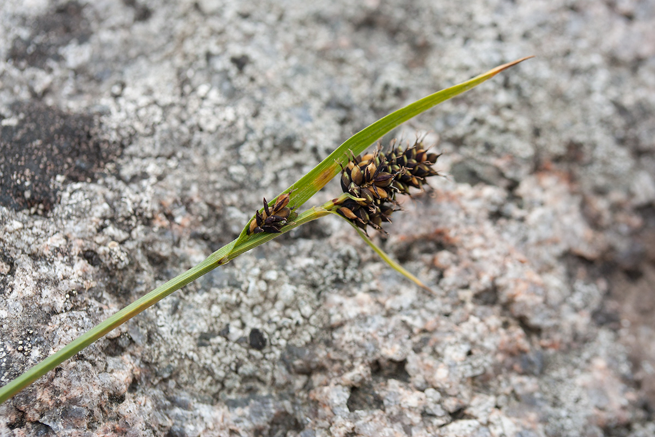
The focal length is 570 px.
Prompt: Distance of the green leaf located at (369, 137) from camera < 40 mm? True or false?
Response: false

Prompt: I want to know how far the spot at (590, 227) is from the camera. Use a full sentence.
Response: Relative to the camera, the spot at (590, 227) sits at a depth of 107 mm.

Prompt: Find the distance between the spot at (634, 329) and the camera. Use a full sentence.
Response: The spot at (634, 329) sits 104 mm from the camera.

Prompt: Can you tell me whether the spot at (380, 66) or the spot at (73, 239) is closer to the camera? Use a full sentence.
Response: Looking at the spot at (380, 66) and the spot at (73, 239), what sits nearer the lens is the spot at (73, 239).

